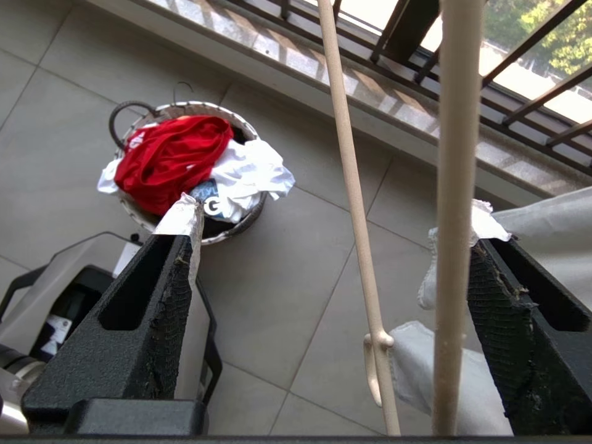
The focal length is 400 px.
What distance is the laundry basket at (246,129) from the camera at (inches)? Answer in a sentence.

The z-distance from the camera to the laundry basket at (246,129) is 39.8in.

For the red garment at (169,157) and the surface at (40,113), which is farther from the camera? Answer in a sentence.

Comparing how far the red garment at (169,157) and the surface at (40,113) are from the camera, the farther is the surface at (40,113).

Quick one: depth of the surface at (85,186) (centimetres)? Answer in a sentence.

In camera coordinates, the surface at (85,186) has a depth of 130.6cm.

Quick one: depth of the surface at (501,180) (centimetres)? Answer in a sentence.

Measured from the camera, the surface at (501,180) is 115.3cm away.

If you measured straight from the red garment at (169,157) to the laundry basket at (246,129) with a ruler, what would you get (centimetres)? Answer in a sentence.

Measured in 3D, the distance from the red garment at (169,157) to the laundry basket at (246,129) is 21.1cm.

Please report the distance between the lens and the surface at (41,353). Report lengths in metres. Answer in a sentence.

Measured from the camera, the surface at (41,353) is 1.016m away.

